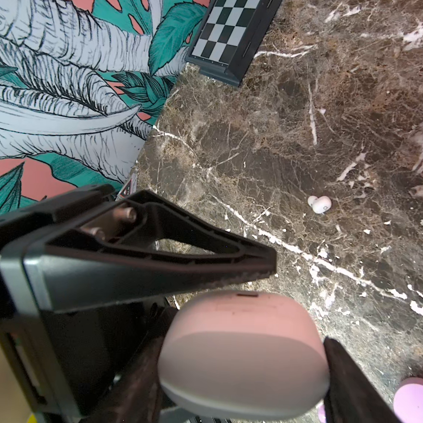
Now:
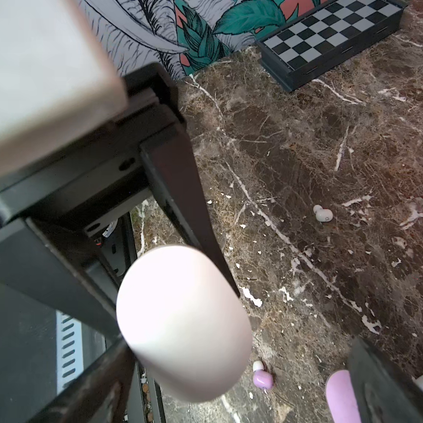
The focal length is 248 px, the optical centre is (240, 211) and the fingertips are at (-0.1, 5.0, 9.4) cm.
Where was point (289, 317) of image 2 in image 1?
[331, 334]
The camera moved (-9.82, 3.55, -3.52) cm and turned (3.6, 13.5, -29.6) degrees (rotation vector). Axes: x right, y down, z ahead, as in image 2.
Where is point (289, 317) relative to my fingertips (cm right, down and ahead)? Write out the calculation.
Match in image 1: (331, 334)
Lens distortion: small
Without the rotation = (331, 334) rotated by (-3.6, -13.5, 29.6) degrees = (198, 365)
Parallax in x = 198 - 289 = -91 px
Pixels from centre = 198 - 240 = -42 px
Depth = (focal length * move right - pixels from centre * move ahead) / parallax = (248 * (-9.82) - (-42) * (-3.52)) / (-91) = (-2435.36 - 147.84) / (-91) = -2583.2 / (-91) = 28.4 cm
Right of the camera: about 5.7 cm
Down from the camera: about 11.4 cm
From the fingertips = (right, down, depth) - fingertips = (5.7, 11.4, 28.4) - (-0.1, 5.0, 9.4) = (5.8, 6.4, 19.0) cm
Between the fingers? no
